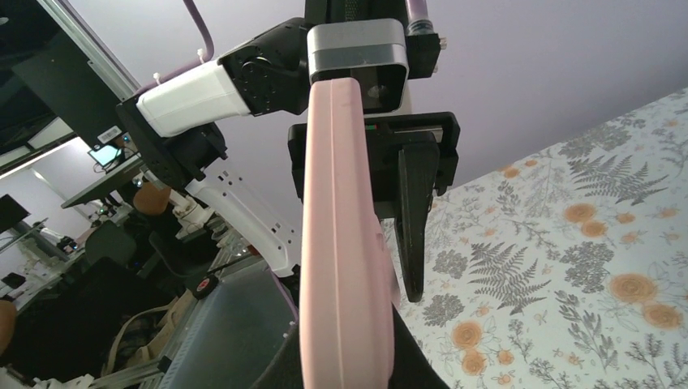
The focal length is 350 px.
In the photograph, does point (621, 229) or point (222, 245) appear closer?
point (621, 229)

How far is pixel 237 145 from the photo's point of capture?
800 millimetres

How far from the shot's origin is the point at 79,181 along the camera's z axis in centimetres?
356.9

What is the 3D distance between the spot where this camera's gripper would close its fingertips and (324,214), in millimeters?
51

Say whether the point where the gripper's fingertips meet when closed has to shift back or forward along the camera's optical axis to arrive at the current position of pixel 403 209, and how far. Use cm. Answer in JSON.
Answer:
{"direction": "forward", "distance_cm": 7.9}

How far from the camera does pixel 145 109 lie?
15.90 inches

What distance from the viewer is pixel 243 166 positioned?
829mm

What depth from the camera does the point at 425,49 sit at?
15.6cm

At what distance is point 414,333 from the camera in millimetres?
510

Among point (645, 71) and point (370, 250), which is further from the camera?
point (645, 71)

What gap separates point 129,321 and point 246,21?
117.0cm

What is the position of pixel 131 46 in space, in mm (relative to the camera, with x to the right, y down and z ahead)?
(-436, -309, 704)

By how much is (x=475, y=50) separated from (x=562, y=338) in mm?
507

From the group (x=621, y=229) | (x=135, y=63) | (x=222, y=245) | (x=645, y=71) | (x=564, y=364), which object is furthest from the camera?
(x=222, y=245)

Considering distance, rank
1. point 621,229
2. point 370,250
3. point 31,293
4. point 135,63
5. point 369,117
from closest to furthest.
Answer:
point 370,250 < point 369,117 < point 621,229 < point 135,63 < point 31,293

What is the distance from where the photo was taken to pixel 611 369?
0.35 m

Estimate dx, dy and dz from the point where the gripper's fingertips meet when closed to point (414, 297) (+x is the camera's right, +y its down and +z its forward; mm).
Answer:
(31, 14, 72)

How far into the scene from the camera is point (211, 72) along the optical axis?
31.8 cm

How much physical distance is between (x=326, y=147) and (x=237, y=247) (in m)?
1.12

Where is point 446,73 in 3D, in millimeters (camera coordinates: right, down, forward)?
(197, -242, 676)

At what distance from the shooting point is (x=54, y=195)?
3469 mm

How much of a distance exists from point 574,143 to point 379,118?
599 mm

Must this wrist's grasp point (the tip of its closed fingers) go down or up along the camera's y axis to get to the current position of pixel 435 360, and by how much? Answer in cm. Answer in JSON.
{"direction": "down", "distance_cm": 18.1}

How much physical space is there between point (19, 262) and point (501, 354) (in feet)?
11.89

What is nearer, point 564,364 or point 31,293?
point 564,364

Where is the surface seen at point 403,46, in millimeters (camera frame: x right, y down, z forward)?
(24, -63, 144)
